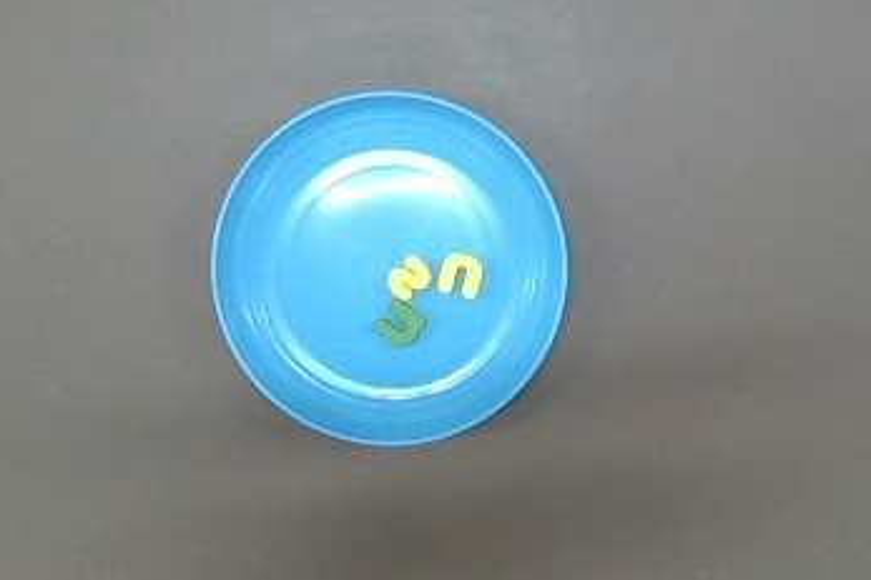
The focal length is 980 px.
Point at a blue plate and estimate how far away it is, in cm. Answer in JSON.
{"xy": [390, 234], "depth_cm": 55.9}
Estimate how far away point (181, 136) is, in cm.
55.8
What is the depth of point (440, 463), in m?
0.575
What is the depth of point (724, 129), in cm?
55.3
